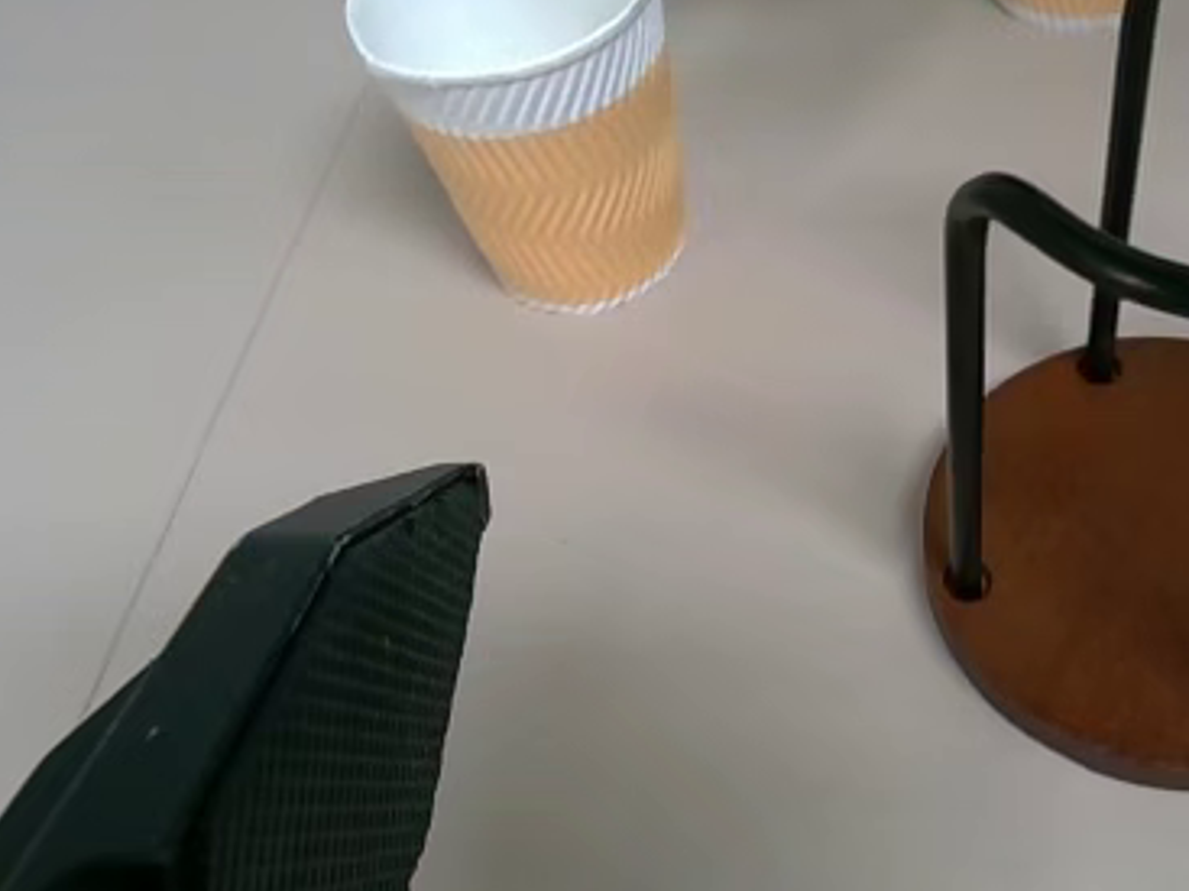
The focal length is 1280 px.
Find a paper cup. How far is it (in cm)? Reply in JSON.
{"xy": [503, 14], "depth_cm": 31.9}
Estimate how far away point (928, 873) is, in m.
0.240
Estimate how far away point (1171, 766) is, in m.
0.238
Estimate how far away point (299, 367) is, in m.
0.340
